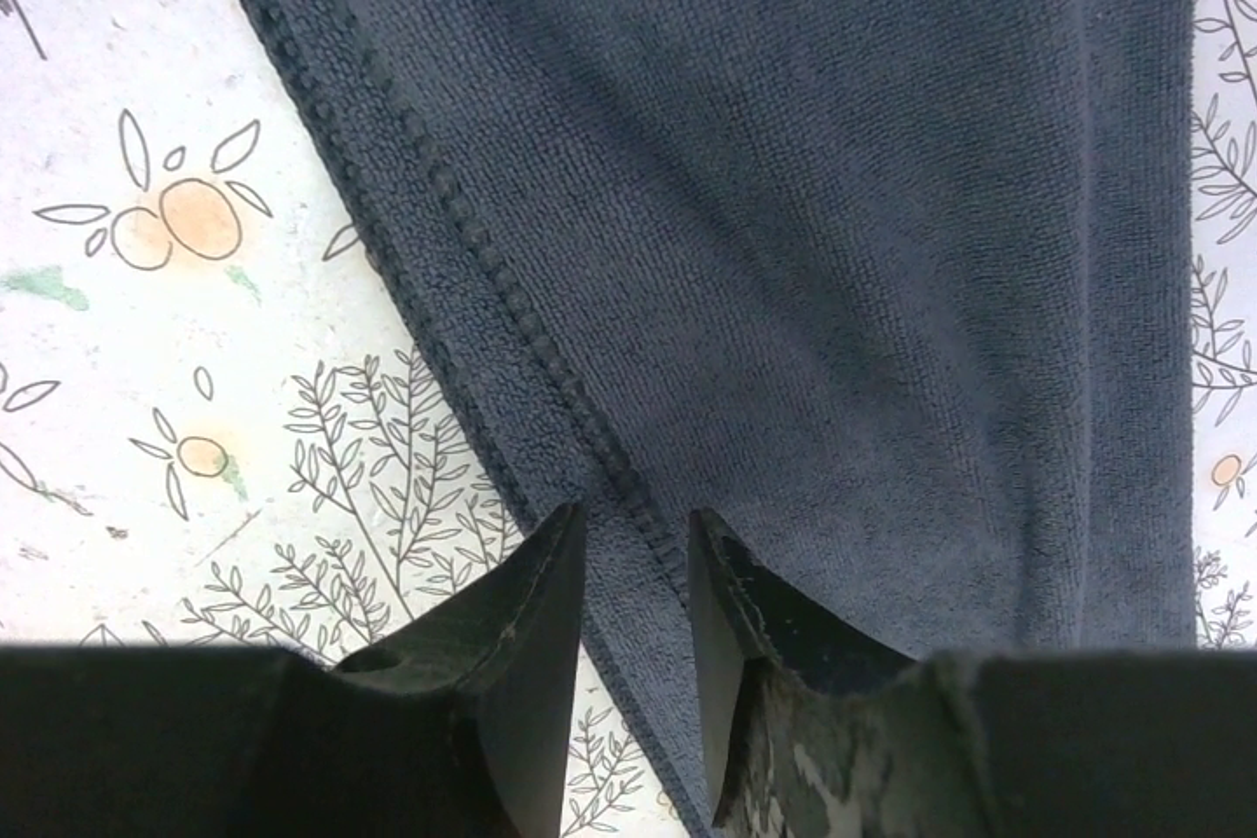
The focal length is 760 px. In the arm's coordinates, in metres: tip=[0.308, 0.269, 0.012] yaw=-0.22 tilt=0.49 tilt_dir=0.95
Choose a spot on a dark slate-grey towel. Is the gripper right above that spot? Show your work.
Dark slate-grey towel: pixel (772, 234)
Spot straight below the gripper: (624, 489)
Error right in the image ≈ 0.028 m
Error up in the image ≈ 0.052 m
Image right, in the arm's axes = (cos(yaw), sin(yaw)) = (cos(-0.22), sin(-0.22)) = (0.976, -0.218)
Image up, in the arm's axes = (-sin(yaw), cos(yaw)) = (0.218, 0.976)
Move = error right × image right + error up × image up = 0.028 × (0.976, -0.218) + 0.052 × (0.218, 0.976) = (0.039, 0.045) m
Goal = tip + move = (0.308, 0.269) + (0.039, 0.045) = (0.347, 0.314) m
Distance to move = √(0.039² + 0.045²) = 0.060 m
Lined up (within 0.02 m)? 0.060 ≥ 0.02, so no
